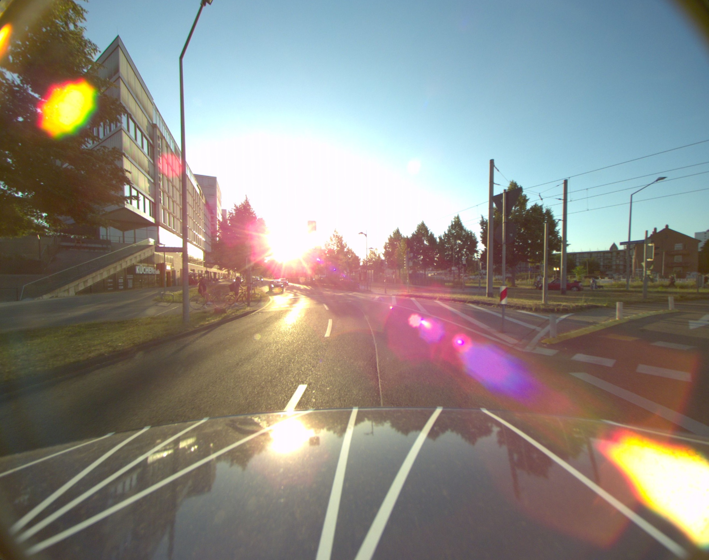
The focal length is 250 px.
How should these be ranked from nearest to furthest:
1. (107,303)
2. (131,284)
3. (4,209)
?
(4,209) < (107,303) < (131,284)

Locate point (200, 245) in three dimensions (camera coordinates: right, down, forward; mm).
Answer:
(-44882, -10744, 71771)

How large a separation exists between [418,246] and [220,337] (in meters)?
47.3

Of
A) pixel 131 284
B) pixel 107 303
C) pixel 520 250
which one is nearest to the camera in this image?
pixel 107 303

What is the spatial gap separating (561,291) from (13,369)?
29096 millimetres

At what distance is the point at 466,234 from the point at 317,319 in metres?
41.5

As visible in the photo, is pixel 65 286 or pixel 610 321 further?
pixel 65 286

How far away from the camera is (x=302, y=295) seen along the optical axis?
24753 mm

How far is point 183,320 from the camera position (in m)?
10.5

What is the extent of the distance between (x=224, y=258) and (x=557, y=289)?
36.4 m

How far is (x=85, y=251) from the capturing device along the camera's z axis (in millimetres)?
28547

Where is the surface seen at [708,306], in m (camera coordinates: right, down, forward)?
(17.56, 1.16, 12.41)

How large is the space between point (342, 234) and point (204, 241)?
59.1 m

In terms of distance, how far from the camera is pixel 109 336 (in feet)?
25.8

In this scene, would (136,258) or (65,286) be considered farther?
(136,258)

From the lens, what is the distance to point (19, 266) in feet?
67.8

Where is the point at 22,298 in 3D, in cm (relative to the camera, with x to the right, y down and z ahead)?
(-2412, 115, 1798)

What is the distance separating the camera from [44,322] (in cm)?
1026

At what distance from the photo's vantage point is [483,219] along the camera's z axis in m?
37.9

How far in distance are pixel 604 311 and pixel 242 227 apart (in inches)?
1283

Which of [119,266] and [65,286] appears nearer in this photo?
[65,286]

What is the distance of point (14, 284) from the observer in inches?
761

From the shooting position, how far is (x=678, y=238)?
192ft
